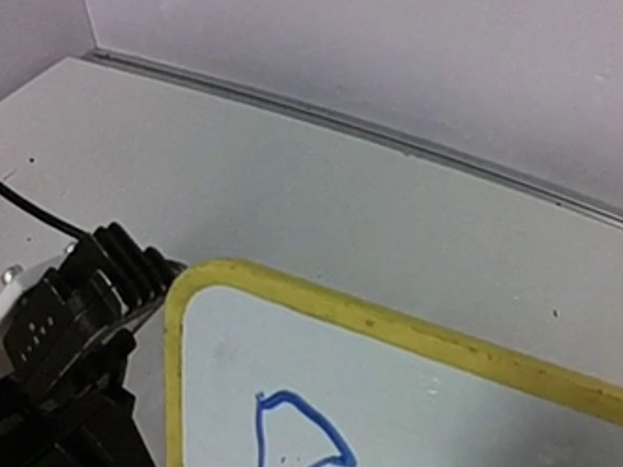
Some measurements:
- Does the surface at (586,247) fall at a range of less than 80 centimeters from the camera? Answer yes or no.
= yes
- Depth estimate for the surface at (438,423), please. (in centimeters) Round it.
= 13
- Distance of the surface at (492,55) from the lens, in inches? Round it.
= 18
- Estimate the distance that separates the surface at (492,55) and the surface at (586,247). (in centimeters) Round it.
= 16
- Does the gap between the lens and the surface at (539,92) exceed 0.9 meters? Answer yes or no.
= no
